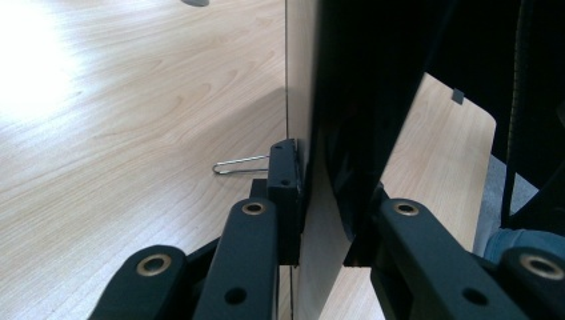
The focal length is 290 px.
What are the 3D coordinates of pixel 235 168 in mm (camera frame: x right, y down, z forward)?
(-46, 8, 284)

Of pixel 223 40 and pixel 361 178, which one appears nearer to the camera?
pixel 361 178

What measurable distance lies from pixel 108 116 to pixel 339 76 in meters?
0.290

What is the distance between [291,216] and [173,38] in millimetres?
378

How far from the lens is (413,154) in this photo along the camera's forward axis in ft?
1.262

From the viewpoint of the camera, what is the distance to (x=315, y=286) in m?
0.099

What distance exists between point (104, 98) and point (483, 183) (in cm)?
47.2

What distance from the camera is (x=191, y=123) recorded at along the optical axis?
302 millimetres

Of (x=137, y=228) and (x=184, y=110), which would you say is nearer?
(x=137, y=228)

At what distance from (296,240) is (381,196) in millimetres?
28

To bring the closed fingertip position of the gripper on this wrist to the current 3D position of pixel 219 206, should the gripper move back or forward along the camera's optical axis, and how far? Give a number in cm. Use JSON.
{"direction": "forward", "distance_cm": 14.4}

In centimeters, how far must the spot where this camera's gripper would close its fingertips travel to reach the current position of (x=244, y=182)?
17.4

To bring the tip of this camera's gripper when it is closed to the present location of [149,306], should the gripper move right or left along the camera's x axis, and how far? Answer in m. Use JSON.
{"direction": "left", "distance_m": 0.033}

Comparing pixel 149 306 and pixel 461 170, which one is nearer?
pixel 149 306

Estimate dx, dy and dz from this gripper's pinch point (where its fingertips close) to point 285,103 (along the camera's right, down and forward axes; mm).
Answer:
(-6, -74, 256)

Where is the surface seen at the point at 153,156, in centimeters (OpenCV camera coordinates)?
(-11.8, -0.3, 26.5)

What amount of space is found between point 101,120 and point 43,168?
0.065 meters

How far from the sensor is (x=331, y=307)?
0.757 feet

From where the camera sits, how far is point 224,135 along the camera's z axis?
0.306 m

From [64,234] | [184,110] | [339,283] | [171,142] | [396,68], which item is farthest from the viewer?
[184,110]

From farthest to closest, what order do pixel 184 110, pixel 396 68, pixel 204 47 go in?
pixel 204 47 > pixel 184 110 > pixel 396 68

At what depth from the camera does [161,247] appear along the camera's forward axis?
65 mm

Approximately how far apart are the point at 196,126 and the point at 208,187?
7.5 cm

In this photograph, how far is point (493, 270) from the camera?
0.210 ft

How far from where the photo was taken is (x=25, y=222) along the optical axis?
0.667ft

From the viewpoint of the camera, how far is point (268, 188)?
83 mm

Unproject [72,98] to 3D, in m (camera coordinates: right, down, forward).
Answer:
(-0.203, -0.060, 0.277)
